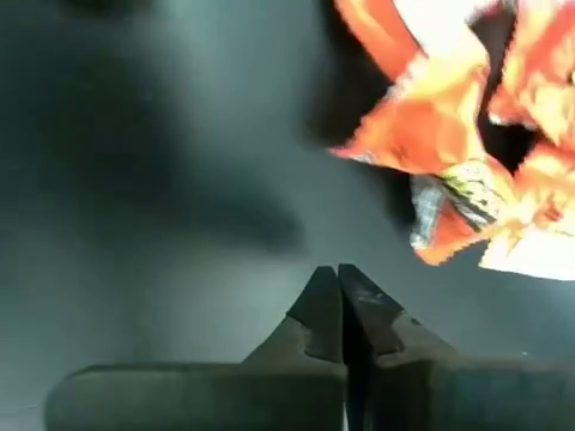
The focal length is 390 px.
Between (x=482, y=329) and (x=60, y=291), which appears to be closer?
(x=60, y=291)

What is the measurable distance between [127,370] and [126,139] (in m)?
0.07

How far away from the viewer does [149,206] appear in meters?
0.10

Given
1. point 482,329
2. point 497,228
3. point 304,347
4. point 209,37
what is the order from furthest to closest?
point 482,329, point 497,228, point 209,37, point 304,347

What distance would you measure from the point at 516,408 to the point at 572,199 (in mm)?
122

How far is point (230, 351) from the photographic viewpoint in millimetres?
124

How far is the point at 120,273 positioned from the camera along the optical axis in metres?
0.10

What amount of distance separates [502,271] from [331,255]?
0.324 feet

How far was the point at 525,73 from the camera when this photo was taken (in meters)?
0.12

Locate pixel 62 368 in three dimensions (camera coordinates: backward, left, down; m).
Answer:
(-0.101, 0.059, 0.040)

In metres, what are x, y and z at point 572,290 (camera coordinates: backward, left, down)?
(-0.215, -0.161, 0.042)

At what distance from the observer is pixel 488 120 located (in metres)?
0.13

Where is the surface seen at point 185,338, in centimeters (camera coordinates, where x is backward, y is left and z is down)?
(-11.4, 3.0, 3.6)

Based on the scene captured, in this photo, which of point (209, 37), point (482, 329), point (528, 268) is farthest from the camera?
point (482, 329)

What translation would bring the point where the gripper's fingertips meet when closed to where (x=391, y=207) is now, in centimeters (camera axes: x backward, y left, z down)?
(-2.2, -2.3, -2.2)

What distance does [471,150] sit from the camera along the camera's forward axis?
0.09 m

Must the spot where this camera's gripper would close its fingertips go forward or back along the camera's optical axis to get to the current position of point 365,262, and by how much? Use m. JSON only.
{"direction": "forward", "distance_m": 0.027}

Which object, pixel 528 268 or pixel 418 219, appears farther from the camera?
pixel 528 268

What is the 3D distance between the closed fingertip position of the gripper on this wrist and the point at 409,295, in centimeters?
5.8

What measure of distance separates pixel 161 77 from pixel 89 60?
14 millimetres

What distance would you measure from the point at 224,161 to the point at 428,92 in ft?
0.17

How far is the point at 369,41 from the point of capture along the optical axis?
9.1 cm

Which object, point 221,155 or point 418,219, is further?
point 418,219

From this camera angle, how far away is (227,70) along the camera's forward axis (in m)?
0.09

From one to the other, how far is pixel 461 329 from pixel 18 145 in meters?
0.18

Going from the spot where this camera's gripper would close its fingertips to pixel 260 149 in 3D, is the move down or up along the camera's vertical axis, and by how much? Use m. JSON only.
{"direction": "up", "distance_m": 0.036}

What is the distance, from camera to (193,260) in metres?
0.11
